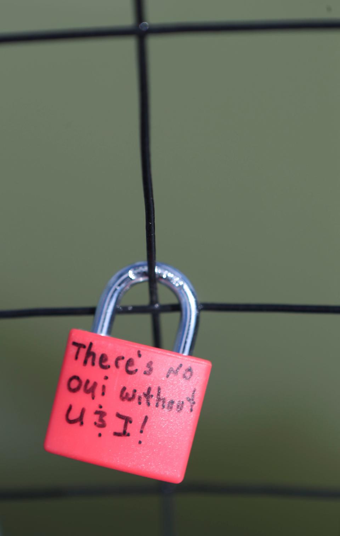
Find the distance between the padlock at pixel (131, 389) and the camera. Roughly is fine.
23 cm
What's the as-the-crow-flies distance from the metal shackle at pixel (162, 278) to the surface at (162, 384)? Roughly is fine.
3 cm
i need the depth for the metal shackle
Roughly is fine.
24 cm
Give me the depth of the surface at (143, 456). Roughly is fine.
23 cm
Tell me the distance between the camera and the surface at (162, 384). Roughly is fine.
23 cm
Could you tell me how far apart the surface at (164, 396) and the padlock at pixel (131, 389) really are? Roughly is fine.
1 cm
